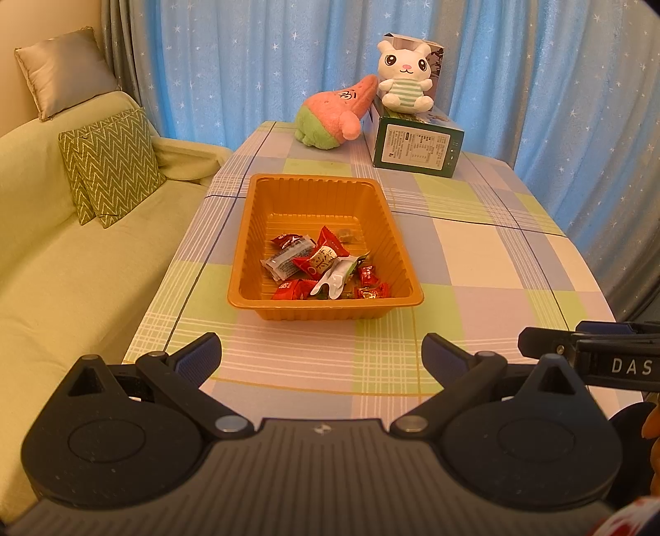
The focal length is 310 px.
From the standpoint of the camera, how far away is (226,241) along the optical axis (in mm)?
467

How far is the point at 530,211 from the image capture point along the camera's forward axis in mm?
634

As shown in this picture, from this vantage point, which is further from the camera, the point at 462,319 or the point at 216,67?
the point at 216,67

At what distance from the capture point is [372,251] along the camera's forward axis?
0.462 m

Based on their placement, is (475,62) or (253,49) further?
(253,49)

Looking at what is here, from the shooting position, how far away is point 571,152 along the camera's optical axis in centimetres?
74.3

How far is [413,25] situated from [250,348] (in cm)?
100.2

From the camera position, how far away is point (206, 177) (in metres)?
1.193

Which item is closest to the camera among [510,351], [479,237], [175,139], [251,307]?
[251,307]

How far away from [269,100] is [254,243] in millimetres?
873

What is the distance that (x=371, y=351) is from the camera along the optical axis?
0.352m

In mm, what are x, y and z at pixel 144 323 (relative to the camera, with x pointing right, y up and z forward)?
(-229, -80, 343)

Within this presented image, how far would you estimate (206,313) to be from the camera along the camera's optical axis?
36.8 centimetres

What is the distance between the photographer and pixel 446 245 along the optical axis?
20.01 inches

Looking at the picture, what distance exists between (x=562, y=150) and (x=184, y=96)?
1539 mm

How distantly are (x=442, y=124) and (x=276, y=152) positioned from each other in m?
0.398

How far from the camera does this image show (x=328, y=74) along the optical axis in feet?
3.072

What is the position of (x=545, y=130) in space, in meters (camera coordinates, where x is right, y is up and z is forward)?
(0.776, 0.452, 0.789)

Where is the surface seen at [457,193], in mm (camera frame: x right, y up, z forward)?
(306, 152, 641)

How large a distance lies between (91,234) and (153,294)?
0.402m

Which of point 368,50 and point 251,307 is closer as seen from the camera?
point 251,307

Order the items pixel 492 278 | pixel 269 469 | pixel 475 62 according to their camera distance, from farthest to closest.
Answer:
pixel 475 62
pixel 492 278
pixel 269 469

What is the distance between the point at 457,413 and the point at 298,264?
1.151 ft
